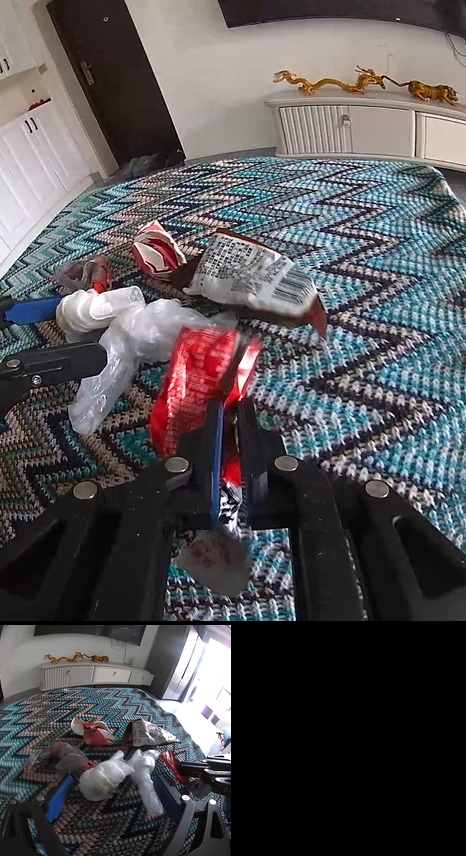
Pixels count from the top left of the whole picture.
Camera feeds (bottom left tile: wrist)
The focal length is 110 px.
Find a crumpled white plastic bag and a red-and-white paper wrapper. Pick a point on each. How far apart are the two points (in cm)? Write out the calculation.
Crumpled white plastic bag: pixel (104, 781), depth ≈ 9.7 cm
Red-and-white paper wrapper: pixel (95, 733), depth ≈ 14.3 cm
Difference across the image ≈ 5.1 cm
Depth difference = 14.3 − 9.7 = 4.6 cm
Distance = √(difference across the image² + depth difference²) = √(5.1² + 4.6²) = 6.9 cm
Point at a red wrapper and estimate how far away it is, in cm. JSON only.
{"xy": [171, 763], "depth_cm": 13.9}
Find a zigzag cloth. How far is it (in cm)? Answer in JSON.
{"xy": [26, 724], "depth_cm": 15.6}
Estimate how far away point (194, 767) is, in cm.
12.8
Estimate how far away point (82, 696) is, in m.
0.251
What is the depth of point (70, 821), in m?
0.091
